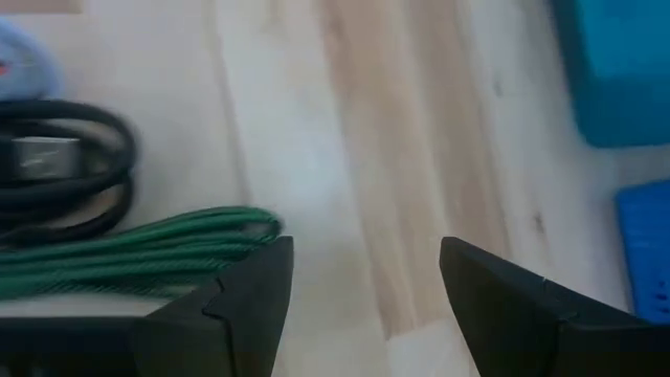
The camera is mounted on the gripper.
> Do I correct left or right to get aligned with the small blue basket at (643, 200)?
right
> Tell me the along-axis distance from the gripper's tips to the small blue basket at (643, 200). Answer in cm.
roughly 7.6 centimetres
